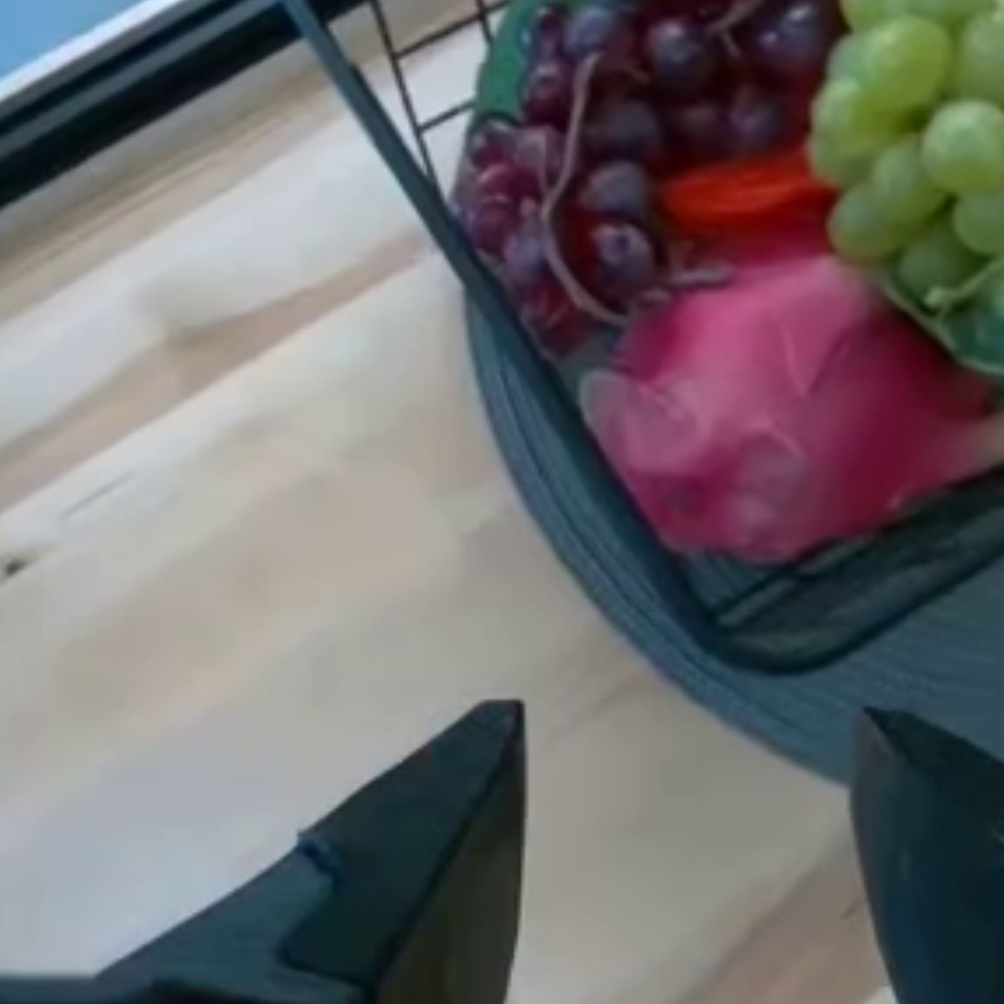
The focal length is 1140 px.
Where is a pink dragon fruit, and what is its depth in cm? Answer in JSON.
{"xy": [781, 411], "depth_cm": 27.0}
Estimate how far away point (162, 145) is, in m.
0.39
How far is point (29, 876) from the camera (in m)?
0.33
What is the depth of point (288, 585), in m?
0.35
